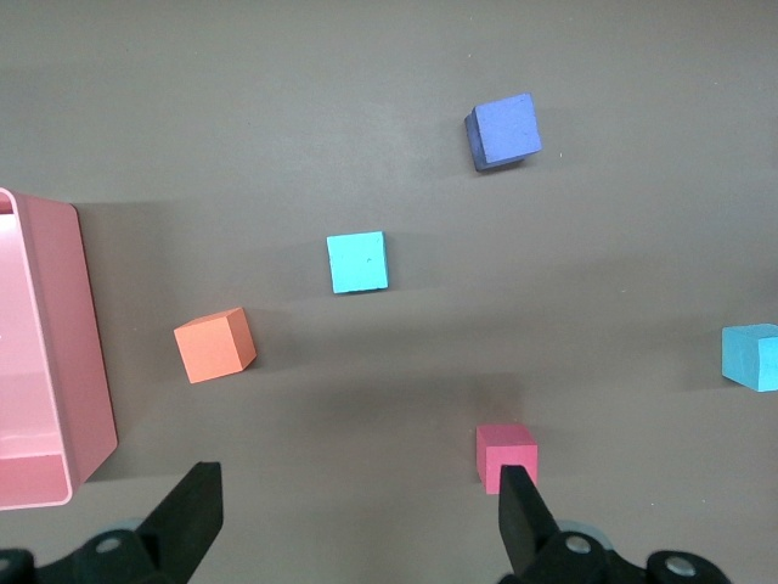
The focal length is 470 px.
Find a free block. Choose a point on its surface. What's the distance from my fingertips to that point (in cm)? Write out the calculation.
Where the fingertips would meet: pixel (363, 475), depth: about 16.4 cm
Free block: pixel (508, 443), depth: about 53.9 cm
Ahead = object depth - fingertip depth = 53.9 - 16.4 = 37.5 cm
Right of the fingertips: about 14.3 cm
Down from the fingertips: about 10.5 cm
Straight-line distance = sqrt(ahead^2 + right^2 + down^2) = sqrt(37.5^2 + 14.3^2 + 10.5^2) = 41.5 cm
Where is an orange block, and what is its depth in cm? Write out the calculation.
Pixel: (214, 343)
Edges: (181, 356), (251, 335)
Apparent size = sqrt((251 - 181)^2 + (356 - 335)^2) = 73 px
Physical size: about 7.9 cm
Depth = focal length * physical size / apparent size = 470 * 7.9 / 73 = 50.9 cm
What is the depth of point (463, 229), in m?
0.551
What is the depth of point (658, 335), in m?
0.575
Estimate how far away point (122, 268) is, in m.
0.549
